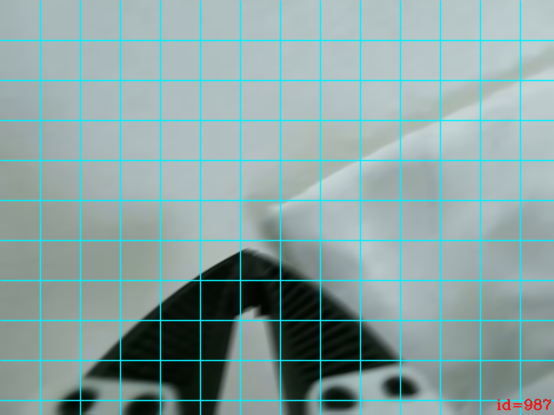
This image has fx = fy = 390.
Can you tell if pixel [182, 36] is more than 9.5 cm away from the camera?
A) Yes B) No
A
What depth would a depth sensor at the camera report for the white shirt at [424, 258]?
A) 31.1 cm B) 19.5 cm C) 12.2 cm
B
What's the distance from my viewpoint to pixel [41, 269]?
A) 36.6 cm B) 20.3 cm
B
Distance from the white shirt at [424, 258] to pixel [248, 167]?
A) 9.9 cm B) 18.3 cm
A
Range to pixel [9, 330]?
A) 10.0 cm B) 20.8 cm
B
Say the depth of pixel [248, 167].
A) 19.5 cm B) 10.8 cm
A
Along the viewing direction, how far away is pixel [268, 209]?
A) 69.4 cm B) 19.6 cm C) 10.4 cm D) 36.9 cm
B
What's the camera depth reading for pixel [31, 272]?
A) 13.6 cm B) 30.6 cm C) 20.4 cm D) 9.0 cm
C
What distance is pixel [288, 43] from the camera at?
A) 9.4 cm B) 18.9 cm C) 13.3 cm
B
